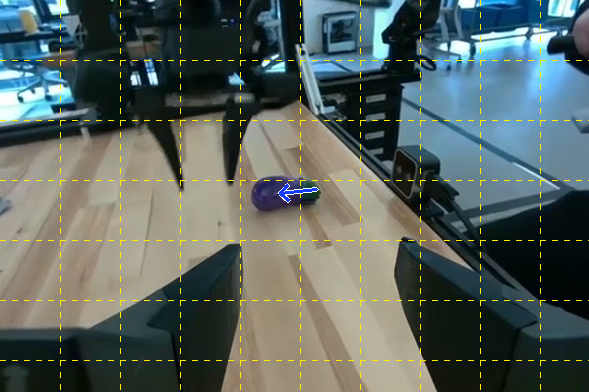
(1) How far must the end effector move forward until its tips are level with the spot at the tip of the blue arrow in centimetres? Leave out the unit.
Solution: 27.8
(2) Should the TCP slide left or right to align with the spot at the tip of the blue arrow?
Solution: left
